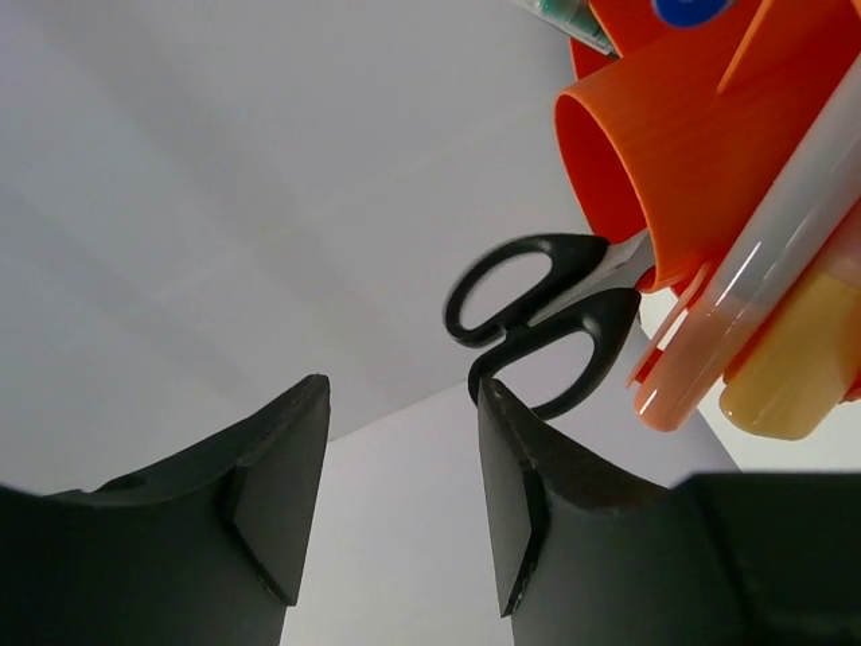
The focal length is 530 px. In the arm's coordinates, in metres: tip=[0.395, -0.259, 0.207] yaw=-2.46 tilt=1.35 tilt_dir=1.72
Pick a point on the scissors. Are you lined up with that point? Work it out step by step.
Scissors: pixel (587, 295)
Where the gripper would land, going straight down: (674, 274)
Gap right in the picture ≈ 0.003 m
Gap up in the picture ≈ -0.020 m
Picture right, in the arm's axes = (cos(yaw), sin(yaw)) = (cos(-2.46), sin(-2.46)) = (-0.777, -0.630)
Picture up, in the arm's axes = (-sin(yaw), cos(yaw)) = (0.630, -0.777)
Move = gap right * picture right + gap up * picture up = 0.003 * (-0.777, -0.630) + (-0.020) * (0.630, -0.777) = (-0.015, 0.014) m
New position = tip + move = (0.395, -0.259) + (-0.015, 0.014) = (0.380, -0.245) m
Length of the move = sqrt((-0.015)^2 + 0.014^2) = 0.021 m
Lined up (within 0.02 m)? 0.021 >= 0.02, so no
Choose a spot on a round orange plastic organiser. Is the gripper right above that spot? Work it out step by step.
Round orange plastic organiser: pixel (677, 133)
Where the gripper would land, going straight down: (674, 274)
Gap right in the picture ≈ -0.036 m
Gap up in the picture ≈ 0.014 m
Picture right, in the arm's axes = (cos(yaw), sin(yaw)) = (cos(-2.46), sin(-2.46)) = (-0.777, -0.630)
Picture up, in the arm's axes = (-sin(yaw), cos(yaw)) = (0.630, -0.777)
Move = gap right * picture right + gap up * picture up = -0.036 * (-0.777, -0.630) + 0.014 * (0.630, -0.777) = (0.037, 0.012) m
New position = tip + move = (0.395, -0.259) + (0.037, 0.012) = (0.432, -0.247) m
Length of the move = sqrt(0.037^2 + 0.012^2) = 0.039 m
Lined up (within 0.02 m)? 0.039 >= 0.02, so no
